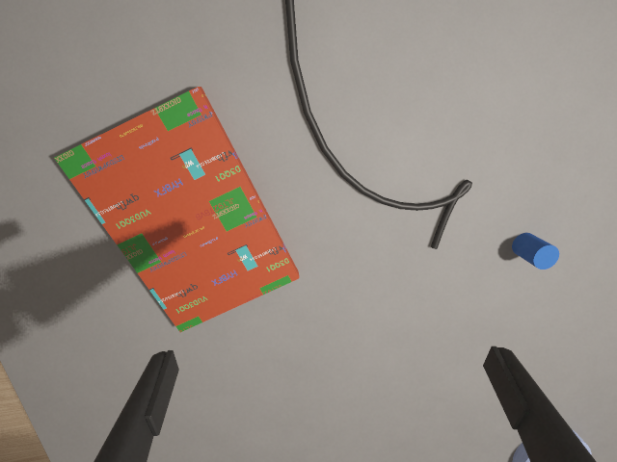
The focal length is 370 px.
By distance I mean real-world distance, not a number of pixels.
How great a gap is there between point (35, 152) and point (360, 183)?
0.26m

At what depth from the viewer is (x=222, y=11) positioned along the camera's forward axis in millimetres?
265

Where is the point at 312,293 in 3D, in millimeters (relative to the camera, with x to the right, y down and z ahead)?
(4, 59, 353)

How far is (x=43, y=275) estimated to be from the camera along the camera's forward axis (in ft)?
1.05

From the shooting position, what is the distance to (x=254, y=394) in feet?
1.27

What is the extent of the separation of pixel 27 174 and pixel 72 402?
22.9 centimetres

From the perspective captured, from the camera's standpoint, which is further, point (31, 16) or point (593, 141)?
point (593, 141)

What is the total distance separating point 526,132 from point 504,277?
0.463 ft

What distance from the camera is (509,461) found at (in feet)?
1.53

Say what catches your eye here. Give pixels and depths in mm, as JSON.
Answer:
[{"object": "book", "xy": [182, 210], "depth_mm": 298}, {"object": "cap", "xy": [535, 250], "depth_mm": 328}]

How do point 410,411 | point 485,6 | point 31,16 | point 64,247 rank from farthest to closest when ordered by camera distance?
point 410,411
point 64,247
point 485,6
point 31,16

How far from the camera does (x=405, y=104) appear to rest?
30.1cm

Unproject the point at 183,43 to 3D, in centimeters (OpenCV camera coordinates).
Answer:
(-9.1, -13.6, 26.9)

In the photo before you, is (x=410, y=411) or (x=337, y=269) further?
(x=410, y=411)

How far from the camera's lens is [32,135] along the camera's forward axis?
0.28 m

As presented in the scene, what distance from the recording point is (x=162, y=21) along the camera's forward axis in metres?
0.26

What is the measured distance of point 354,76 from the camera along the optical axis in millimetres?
289

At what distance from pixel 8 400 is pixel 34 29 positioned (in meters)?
1.22
